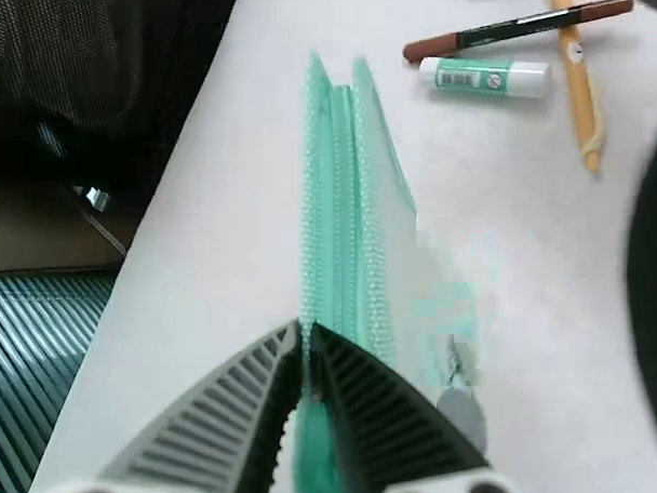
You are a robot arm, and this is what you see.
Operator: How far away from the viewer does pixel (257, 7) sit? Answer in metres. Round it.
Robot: 0.39 m
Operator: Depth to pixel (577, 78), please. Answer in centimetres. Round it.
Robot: 28 cm
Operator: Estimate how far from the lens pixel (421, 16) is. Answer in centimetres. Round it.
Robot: 34 cm
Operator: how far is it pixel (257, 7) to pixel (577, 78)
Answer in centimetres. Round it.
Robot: 24 cm
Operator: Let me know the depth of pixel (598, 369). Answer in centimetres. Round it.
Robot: 28 cm
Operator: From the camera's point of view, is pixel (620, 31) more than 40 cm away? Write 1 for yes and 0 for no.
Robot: 0
